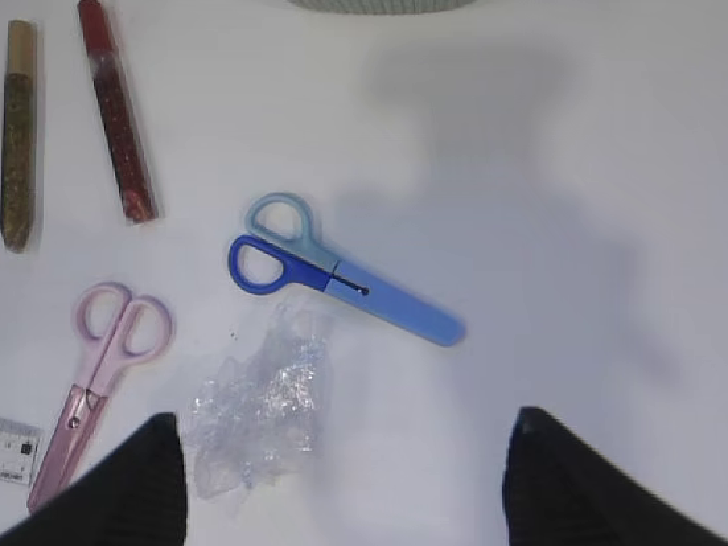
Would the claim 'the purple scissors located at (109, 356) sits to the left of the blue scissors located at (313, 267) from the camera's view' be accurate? Yes
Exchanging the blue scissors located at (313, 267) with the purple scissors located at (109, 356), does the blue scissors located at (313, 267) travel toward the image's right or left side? Left
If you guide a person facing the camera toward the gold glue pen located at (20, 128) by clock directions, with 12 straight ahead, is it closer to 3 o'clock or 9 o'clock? 3 o'clock
